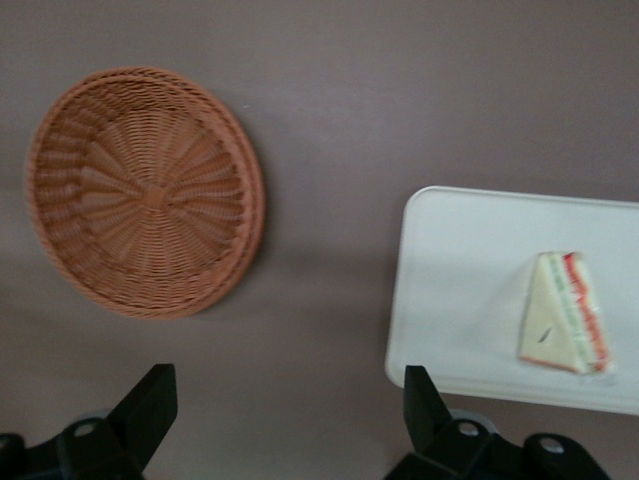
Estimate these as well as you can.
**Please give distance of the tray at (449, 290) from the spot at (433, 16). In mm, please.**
Approx. 324 millimeters

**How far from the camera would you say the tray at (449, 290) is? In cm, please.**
Approx. 49.0 centimeters

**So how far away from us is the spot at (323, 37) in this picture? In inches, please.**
Approx. 17.8 inches

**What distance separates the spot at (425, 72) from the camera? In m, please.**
Approx. 0.449 meters

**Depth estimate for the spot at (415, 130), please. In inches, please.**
Approx. 18.2 inches

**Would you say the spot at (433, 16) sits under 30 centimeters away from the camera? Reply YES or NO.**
NO

